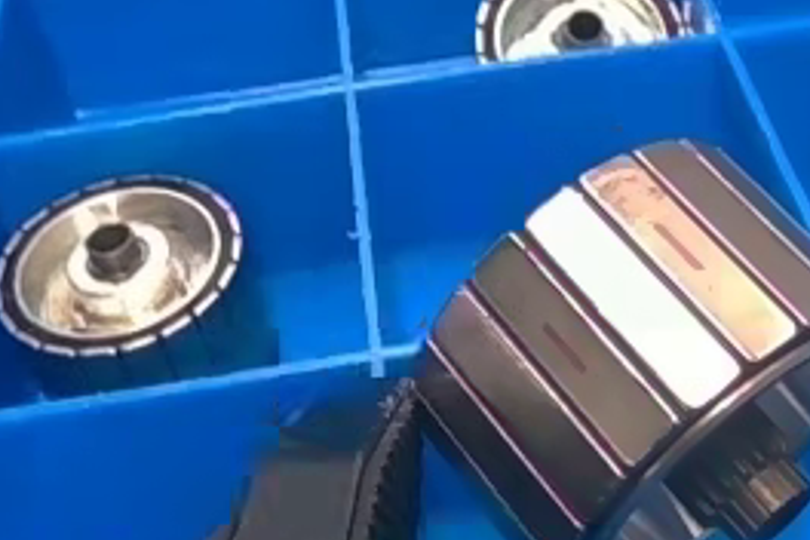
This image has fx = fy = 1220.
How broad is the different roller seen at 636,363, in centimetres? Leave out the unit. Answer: 3.3
